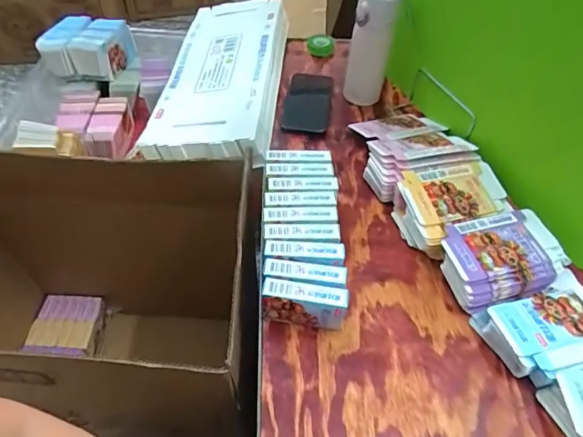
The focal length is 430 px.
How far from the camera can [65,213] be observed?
0.81 meters

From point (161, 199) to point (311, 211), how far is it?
347 mm

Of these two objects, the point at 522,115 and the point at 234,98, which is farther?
the point at 522,115

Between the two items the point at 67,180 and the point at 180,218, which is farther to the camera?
the point at 180,218

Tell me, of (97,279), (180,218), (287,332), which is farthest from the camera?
(97,279)

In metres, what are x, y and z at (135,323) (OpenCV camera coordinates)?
(-0.414, 0.279, 1.151)

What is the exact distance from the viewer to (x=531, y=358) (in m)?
0.47

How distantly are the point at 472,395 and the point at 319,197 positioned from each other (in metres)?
0.29

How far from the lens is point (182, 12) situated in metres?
2.08

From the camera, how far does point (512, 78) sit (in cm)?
82.0

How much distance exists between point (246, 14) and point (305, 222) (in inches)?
22.29

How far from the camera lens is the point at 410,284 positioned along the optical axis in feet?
1.83

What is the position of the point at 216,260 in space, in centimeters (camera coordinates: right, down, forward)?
(-16.2, 9.1, 93.8)

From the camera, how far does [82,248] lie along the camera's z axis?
90.8 cm

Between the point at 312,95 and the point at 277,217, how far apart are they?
34.2 cm

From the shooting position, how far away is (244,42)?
2.686ft

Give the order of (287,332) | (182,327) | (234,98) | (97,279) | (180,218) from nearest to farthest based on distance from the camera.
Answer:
(287,332) → (234,98) → (180,218) → (97,279) → (182,327)

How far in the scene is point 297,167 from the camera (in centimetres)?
59.0

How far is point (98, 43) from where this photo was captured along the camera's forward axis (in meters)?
0.86

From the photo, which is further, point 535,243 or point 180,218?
point 180,218

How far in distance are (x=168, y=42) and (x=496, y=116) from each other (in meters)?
0.72

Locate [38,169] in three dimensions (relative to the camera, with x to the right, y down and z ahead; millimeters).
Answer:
(-389, -75, 669)

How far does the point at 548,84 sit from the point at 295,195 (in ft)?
1.93
